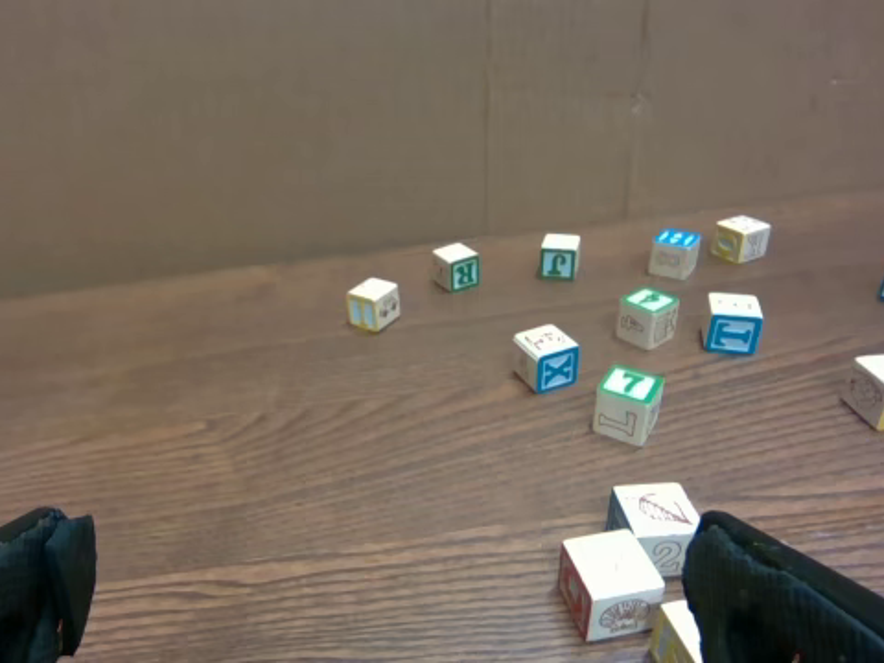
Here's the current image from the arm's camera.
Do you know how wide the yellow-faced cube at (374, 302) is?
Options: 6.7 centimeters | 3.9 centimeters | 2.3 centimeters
3.9 centimeters
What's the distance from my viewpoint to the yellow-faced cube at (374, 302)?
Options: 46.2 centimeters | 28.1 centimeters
46.2 centimeters
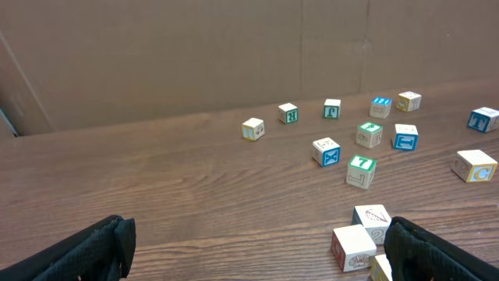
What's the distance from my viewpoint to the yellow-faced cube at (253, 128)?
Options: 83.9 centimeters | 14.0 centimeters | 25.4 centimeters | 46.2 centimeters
46.2 centimeters
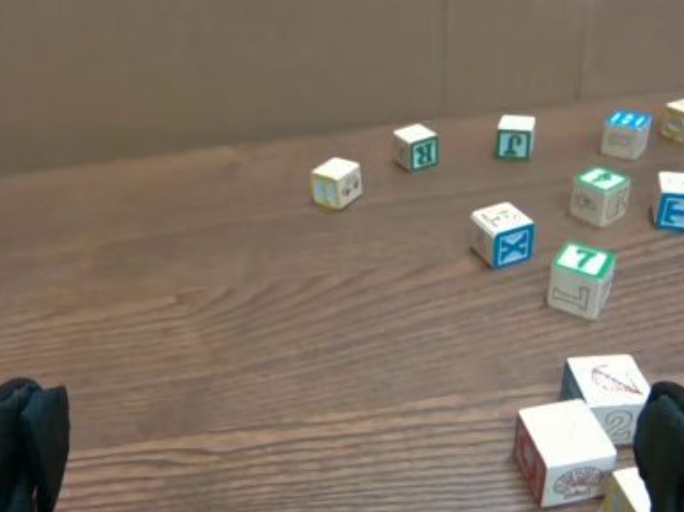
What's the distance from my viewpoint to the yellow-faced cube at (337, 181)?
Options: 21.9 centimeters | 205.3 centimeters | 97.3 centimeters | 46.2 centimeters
46.2 centimeters
